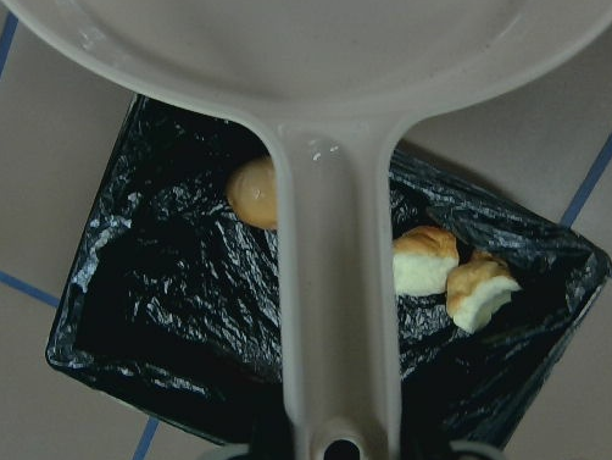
| depth at the surface at (424, 426) (inches) | 4.9 |
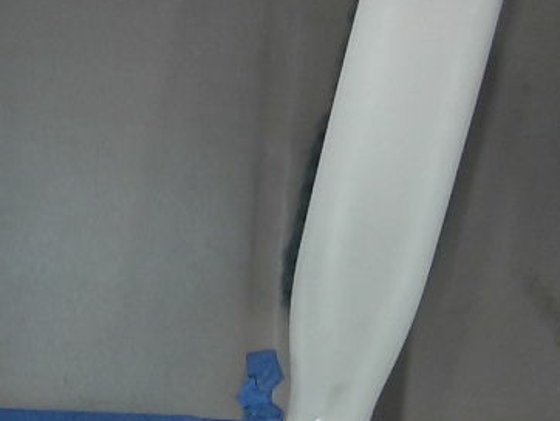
| depth at the surface at (421, 64) (inches) | 8.0 |
